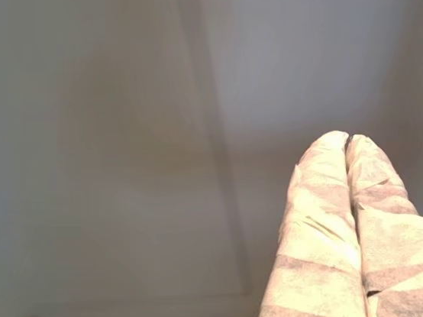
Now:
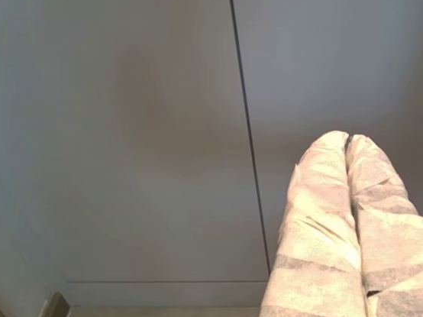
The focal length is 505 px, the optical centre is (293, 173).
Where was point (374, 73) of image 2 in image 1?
[346, 82]
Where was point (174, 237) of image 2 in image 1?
[150, 256]
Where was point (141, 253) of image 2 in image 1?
[116, 274]
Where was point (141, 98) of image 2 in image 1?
[108, 116]
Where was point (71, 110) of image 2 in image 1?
[34, 131]
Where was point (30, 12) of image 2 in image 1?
out of view
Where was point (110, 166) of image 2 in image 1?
[79, 187]
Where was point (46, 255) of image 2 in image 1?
[16, 281]
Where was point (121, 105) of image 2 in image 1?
[87, 124]
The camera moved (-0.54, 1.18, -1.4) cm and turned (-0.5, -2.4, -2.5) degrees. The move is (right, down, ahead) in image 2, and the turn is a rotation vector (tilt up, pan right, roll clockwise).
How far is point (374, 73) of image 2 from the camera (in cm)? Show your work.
Same point in image 1: (346, 82)
Lens distortion: small
Corrected for the turn = (346, 82) rotated by (0.5, 2.4, 2.5) degrees = (372, 80)
Shift in y = 80 - 73 = 7 px, too small to triangulate
Depth by eye ≈ 70.5 cm
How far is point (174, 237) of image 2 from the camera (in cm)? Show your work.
Same point in image 1: (150, 256)
Lens distortion: small
Corrected for the turn = (150, 256) rotated by (0.5, 2.4, 2.5) degrees = (169, 245)
Shift in y = 245 - 237 = 8 px, too small to triangulate
Depth by eye ≈ 96.8 cm
